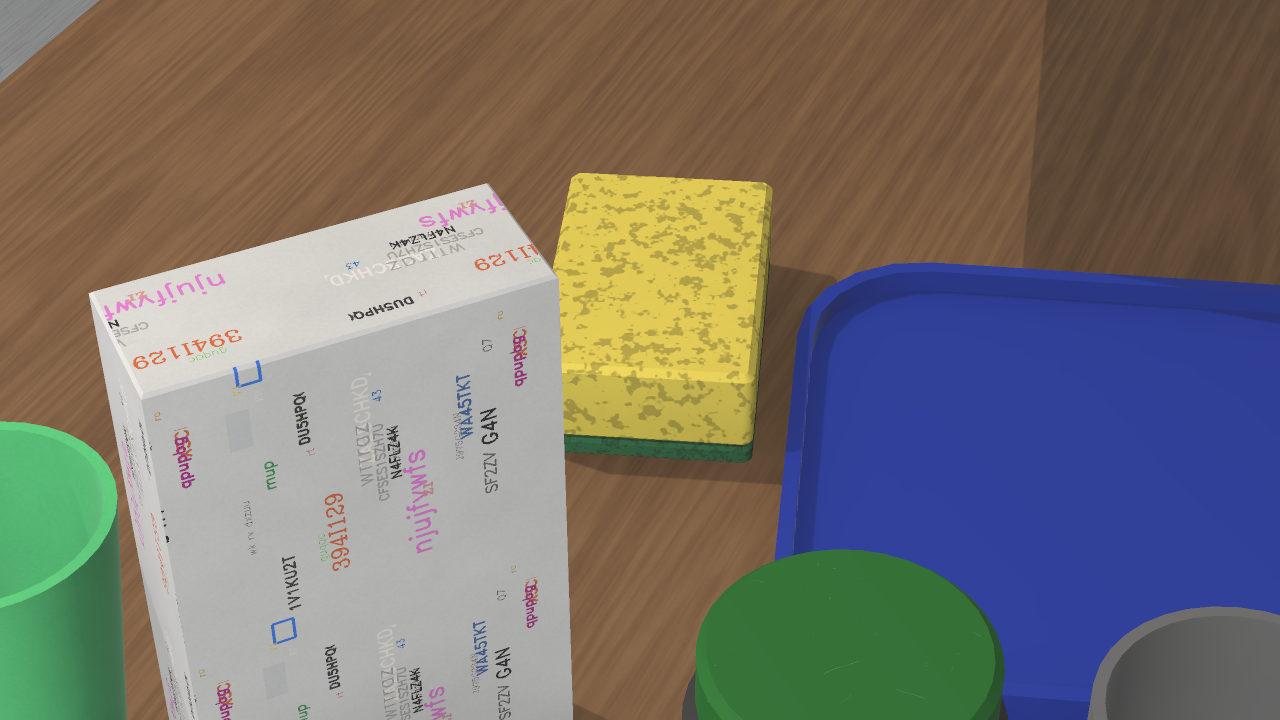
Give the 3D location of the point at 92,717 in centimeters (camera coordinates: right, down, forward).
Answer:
(-13.3, 8.7, 58.7)

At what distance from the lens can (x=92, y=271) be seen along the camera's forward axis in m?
0.788

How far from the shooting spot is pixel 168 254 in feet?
2.608

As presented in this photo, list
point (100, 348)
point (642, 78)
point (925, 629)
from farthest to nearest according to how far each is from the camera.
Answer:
point (642, 78)
point (100, 348)
point (925, 629)

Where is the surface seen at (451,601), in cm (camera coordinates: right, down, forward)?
(-4.4, 5.6, 56.4)

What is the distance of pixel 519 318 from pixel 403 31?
15.73 inches

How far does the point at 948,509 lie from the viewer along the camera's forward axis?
2.279 ft

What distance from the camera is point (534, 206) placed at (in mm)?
815

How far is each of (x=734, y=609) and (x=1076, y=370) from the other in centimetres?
29.5

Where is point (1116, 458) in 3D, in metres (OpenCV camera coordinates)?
(0.140, 0.029, 0.711)

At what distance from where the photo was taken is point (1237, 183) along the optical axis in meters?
0.823

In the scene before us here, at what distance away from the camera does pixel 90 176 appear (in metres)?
0.829

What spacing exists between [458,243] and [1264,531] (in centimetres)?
27.8

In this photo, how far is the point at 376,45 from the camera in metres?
0.893

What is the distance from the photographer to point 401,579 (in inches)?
21.77

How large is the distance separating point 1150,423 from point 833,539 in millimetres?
109

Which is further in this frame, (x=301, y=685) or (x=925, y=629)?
(x=301, y=685)

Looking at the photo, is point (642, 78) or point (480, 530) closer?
point (480, 530)

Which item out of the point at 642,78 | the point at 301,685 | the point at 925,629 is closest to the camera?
the point at 925,629

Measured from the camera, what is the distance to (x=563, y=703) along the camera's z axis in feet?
1.981

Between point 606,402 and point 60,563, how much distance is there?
0.170 meters

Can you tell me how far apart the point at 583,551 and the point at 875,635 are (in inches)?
8.91
